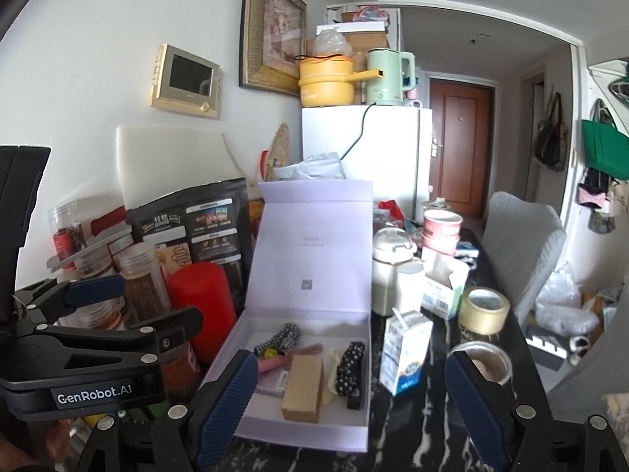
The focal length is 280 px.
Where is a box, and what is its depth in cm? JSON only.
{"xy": [448, 273], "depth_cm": 52.9}
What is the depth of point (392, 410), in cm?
36.1
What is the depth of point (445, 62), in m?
2.487
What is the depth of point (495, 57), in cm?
190.4
